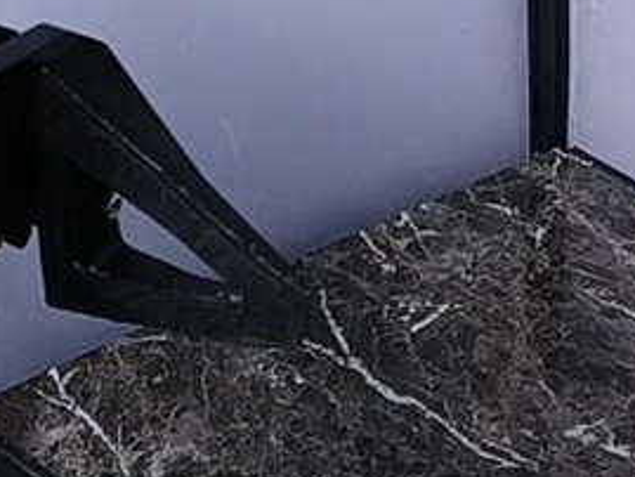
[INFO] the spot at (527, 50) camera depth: 30 in.
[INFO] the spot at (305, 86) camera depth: 26 in.
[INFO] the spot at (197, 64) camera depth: 24 in.
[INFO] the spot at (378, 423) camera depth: 20 in.
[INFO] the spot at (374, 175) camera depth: 29 in.
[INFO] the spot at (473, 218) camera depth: 27 in.
